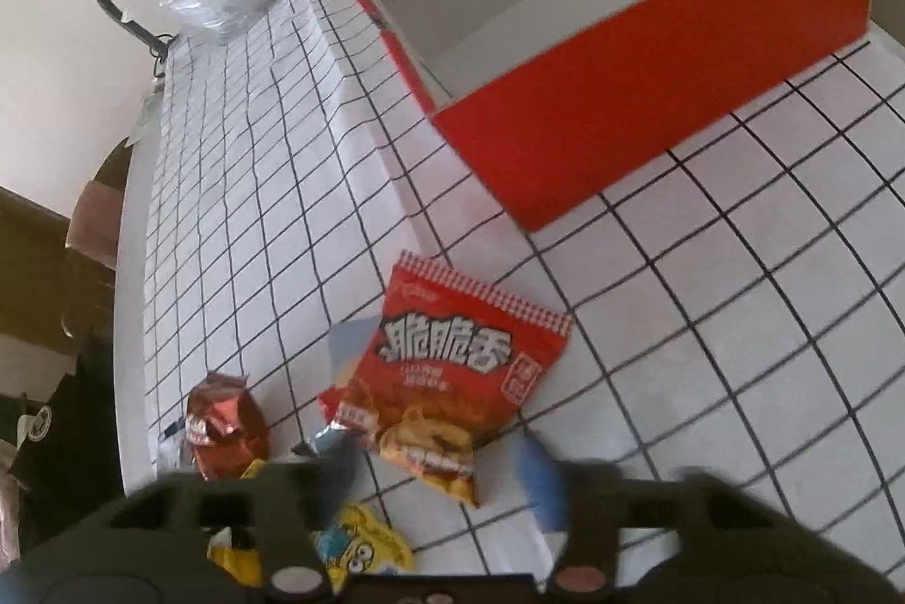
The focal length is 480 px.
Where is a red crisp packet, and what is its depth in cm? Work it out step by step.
Location: (456, 354)
Edge pixels: (376, 330), (516, 410)
Apparent span = √((516 - 376)² + (410 - 330)²) = 161 px
Actual span ≈ 7.4 cm
Depth = focal length × actual span / apparent span = 480 × 7.4 / 161 = 22.1 cm
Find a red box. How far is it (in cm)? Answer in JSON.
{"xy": [564, 80], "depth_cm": 16.4}
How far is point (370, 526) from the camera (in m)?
0.241
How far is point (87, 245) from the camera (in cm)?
74.1
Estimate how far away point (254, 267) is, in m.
0.380
